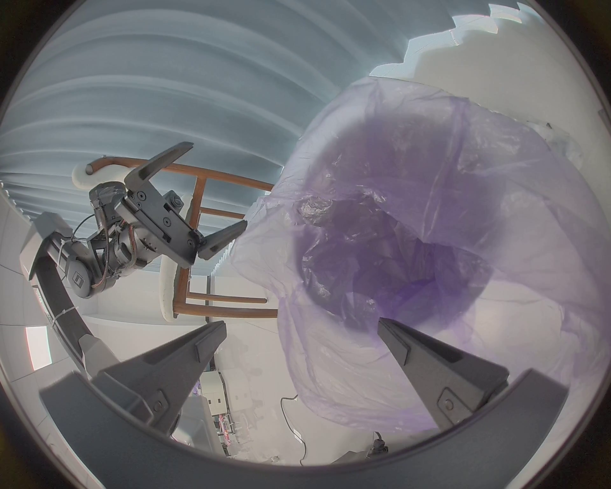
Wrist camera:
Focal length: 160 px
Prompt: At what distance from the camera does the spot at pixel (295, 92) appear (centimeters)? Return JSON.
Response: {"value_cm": 43.6}

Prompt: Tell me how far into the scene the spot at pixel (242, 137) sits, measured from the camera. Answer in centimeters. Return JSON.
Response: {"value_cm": 54.4}

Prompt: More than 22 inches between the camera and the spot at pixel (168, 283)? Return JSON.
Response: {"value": false}

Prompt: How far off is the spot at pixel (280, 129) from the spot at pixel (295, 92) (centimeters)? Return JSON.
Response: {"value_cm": 16.4}

